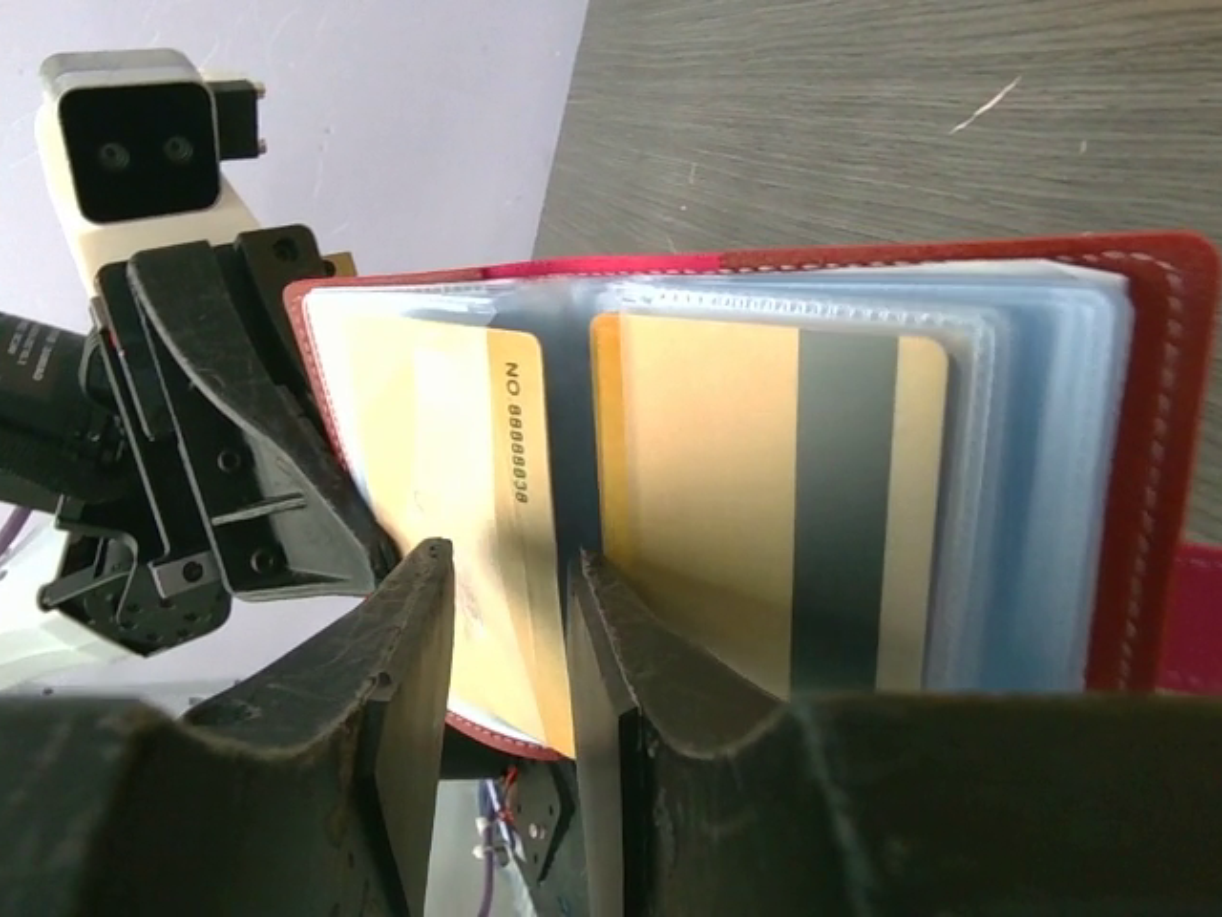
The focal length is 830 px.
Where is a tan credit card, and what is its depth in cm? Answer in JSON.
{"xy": [766, 421], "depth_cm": 11.1}
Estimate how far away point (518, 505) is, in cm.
14.6
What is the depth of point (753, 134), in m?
0.38
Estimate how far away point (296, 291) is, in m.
0.17
